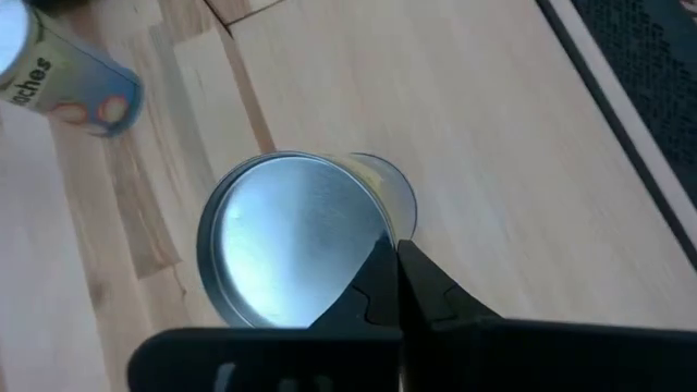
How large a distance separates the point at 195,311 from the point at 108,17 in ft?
0.93

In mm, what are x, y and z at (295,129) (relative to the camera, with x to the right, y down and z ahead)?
(-38, -47, 232)

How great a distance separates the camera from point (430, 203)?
213 millimetres

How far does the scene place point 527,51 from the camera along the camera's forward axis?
218mm

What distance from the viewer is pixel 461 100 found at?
0.718ft

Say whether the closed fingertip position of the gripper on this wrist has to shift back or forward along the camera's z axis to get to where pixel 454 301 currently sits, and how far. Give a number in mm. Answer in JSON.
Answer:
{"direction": "back", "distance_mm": 42}

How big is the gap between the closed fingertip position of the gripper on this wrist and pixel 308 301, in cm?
3.0

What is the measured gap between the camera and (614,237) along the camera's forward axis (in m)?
0.20

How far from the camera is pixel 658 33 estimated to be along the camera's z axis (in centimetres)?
51.3

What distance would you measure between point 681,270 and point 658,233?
0.072 ft

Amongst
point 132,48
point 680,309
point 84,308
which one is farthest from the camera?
point 132,48

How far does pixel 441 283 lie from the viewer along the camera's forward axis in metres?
0.07

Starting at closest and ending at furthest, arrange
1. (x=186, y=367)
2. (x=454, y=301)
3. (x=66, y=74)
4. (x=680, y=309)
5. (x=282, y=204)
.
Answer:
(x=186, y=367) < (x=454, y=301) < (x=282, y=204) < (x=680, y=309) < (x=66, y=74)

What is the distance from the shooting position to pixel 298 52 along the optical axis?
0.24 metres

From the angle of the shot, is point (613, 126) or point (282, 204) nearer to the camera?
point (282, 204)

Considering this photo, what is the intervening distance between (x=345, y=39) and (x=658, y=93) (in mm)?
516

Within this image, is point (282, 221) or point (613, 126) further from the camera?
point (613, 126)

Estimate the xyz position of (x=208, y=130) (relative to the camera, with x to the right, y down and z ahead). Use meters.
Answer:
(-0.121, -0.058, 0.292)

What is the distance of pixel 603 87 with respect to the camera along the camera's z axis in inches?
8.35

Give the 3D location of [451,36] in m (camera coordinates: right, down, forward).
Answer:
(0.063, -0.106, 0.226)

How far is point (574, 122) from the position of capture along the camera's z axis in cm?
20.8

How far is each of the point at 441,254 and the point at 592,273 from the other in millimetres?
84

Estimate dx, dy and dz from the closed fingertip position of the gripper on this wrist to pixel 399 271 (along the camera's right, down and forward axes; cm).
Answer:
(0.0, -0.1, -2.5)

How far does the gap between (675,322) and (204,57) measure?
0.38m

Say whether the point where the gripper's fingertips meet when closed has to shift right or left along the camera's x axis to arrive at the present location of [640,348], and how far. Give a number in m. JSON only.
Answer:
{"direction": "right", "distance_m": 0.017}

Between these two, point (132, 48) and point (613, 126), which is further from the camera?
point (132, 48)
